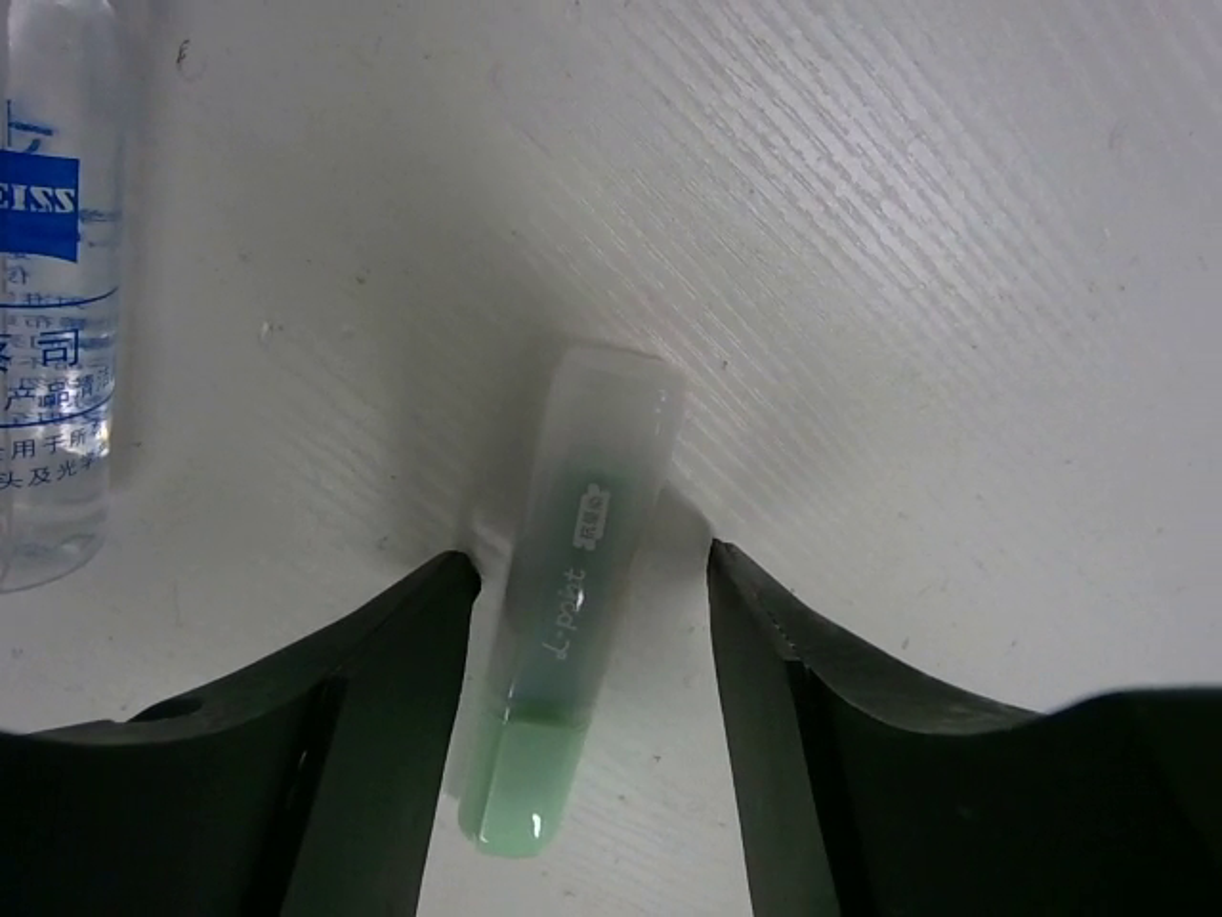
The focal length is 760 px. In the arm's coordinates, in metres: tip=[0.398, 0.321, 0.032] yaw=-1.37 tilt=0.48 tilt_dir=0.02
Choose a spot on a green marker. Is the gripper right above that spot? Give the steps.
Green marker: pixel (569, 631)
Spot straight below the gripper: (588, 561)
Gap right in the image ~ -0.005 m
Gap up in the image ~ -0.012 m
Image right, in the arm's axes = (cos(yaw), sin(yaw)) = (cos(-1.37), sin(-1.37)) = (0.199, -0.980)
Image up, in the arm's axes = (-sin(yaw), cos(yaw)) = (0.980, 0.199)
Move = gap right * image right + gap up * image up = -0.005 * (0.199, -0.980) + (-0.012) * (0.980, 0.199) = (-0.013, 0.003) m
New position = tip + move = (0.398, 0.321) + (-0.013, 0.003) = (0.385, 0.324) m
Distance to move = sqrt((-0.013)**2 + 0.003**2) = 0.013 m
Lined up (within 0.02 m)? 0.013 < 0.02, so yes
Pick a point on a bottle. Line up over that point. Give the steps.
Bottle: pixel (48, 383)
Spot straight below the gripper: (588, 561)
Gap right in the image ~ -0.076 m
Gap up in the image ~ 0.046 m
Image right, in the arm's axes = (cos(yaw), sin(yaw)) = (cos(-1.37), sin(-1.37)) = (0.199, -0.980)
Image up, in the arm's axes = (-sin(yaw), cos(yaw)) = (0.980, 0.199)
Move = gap right * image right + gap up * image up = -0.076 * (0.199, -0.980) + 0.046 * (0.980, 0.199) = (0.030, 0.084) m
New position = tip + move = (0.398, 0.321) + (0.030, 0.084) = (0.428, 0.405) m
Distance to move = sqrt(0.030**2 + 0.084**2) = 0.089 m
Lined up to begin with (within 0.02 m)? 0.089 >= 0.02, so no
